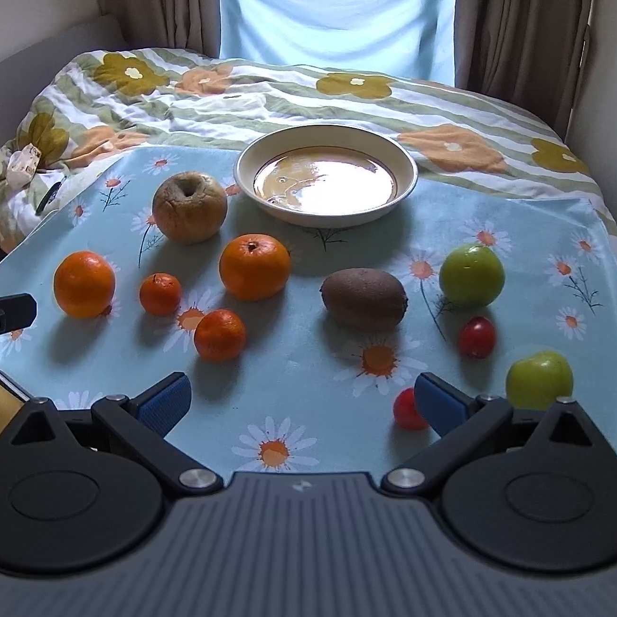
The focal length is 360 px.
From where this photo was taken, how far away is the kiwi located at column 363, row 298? The camera is 10 in from the kiwi located at column 363, row 298.
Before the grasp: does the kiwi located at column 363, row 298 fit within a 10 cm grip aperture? Yes
